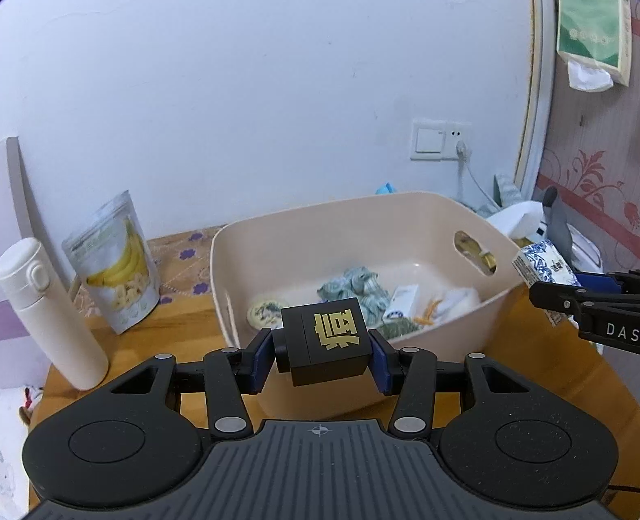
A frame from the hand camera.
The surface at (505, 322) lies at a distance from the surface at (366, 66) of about 48.3 centimetres.
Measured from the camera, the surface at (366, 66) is 47.3 centimetres away.
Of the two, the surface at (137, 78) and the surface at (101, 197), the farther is the surface at (101, 197).
